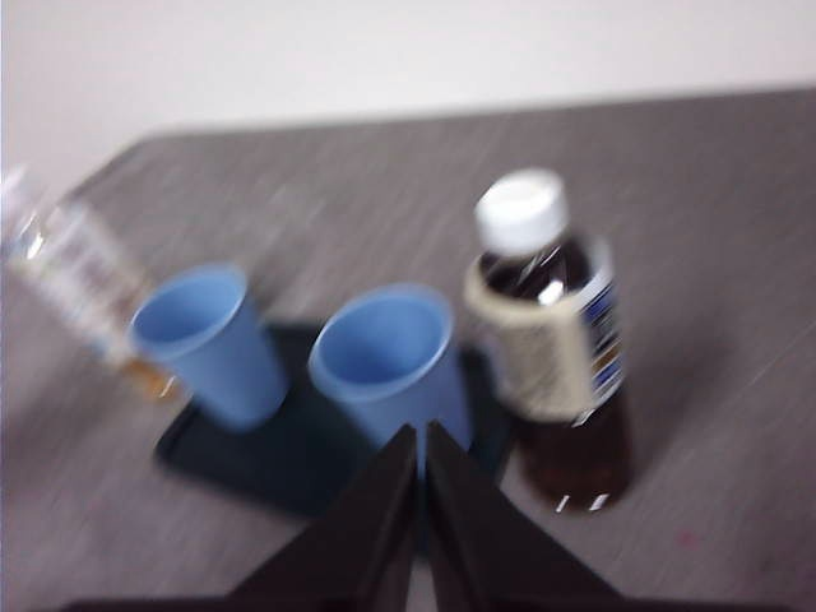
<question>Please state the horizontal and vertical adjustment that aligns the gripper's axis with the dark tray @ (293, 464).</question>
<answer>0.088 m left, then 0.180 m down.</answer>
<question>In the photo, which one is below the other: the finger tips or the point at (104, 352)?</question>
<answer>The finger tips.</answer>
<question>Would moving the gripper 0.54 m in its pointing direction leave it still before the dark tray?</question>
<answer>No.</answer>
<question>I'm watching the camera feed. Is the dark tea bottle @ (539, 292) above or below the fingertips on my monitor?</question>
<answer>Above.</answer>
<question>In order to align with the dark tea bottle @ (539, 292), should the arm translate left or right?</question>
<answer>Right.</answer>
